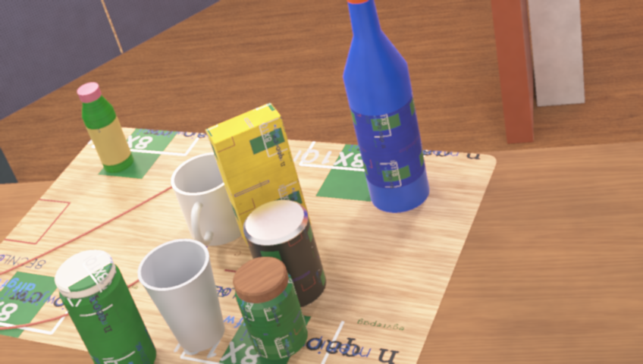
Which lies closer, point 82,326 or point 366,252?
point 82,326

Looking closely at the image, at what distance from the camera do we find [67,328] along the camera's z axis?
119.5cm

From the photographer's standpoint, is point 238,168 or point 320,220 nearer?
point 238,168

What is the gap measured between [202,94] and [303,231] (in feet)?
7.715

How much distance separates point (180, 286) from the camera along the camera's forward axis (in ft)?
3.427

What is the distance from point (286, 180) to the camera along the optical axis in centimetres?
120.0

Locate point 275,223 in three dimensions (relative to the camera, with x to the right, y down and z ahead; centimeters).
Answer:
(-5.1, 4.6, 109.4)

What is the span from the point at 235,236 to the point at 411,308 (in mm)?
270

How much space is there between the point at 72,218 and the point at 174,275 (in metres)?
0.308

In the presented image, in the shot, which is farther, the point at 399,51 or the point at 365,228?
the point at 399,51

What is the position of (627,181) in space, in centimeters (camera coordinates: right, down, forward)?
(36.9, 0.0, 119.4)

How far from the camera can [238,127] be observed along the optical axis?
1.149 meters

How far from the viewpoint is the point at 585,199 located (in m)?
1.185

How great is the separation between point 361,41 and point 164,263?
0.333 meters

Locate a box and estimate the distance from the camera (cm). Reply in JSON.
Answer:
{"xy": [255, 161], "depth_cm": 116.8}

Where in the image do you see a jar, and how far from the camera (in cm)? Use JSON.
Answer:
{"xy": [104, 310], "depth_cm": 103.2}

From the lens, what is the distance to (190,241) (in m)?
1.099

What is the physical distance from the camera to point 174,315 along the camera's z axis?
3.531ft

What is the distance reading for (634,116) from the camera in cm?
279.9
